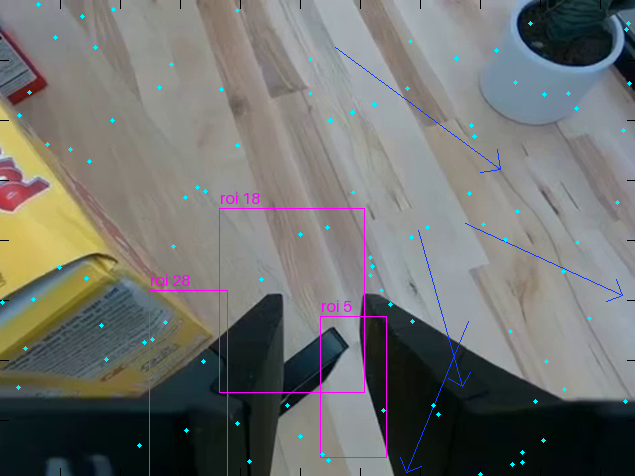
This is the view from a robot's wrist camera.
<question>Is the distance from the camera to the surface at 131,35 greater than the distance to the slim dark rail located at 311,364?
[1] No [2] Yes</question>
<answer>2</answer>
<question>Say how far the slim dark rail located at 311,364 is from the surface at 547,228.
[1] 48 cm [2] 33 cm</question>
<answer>2</answer>
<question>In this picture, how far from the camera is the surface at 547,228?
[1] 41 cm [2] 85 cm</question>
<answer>1</answer>
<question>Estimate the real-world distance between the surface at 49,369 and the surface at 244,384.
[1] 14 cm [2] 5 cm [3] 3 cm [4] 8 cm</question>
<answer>4</answer>
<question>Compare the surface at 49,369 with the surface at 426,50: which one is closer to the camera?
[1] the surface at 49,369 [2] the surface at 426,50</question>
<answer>1</answer>
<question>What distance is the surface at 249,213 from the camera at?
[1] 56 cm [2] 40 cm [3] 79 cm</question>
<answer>2</answer>
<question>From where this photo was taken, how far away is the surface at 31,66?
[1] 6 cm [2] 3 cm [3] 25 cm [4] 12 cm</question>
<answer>3</answer>
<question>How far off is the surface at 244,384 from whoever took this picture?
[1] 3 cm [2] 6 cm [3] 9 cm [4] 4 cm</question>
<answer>2</answer>
